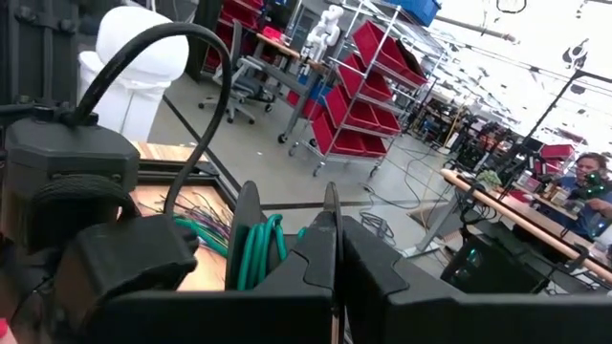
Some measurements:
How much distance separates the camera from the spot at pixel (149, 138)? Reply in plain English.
About 8.0 ft from the camera.
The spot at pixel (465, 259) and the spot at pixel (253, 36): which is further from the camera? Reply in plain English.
The spot at pixel (253, 36), it's more distant.
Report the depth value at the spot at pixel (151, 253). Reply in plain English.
Estimated at 0.5 ft.
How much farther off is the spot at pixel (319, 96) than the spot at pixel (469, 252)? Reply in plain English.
3.7 ft behind.
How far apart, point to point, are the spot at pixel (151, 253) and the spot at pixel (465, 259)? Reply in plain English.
Somewhere around 8.2 ft.
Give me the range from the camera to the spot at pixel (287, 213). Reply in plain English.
Close to 7.6 ft.
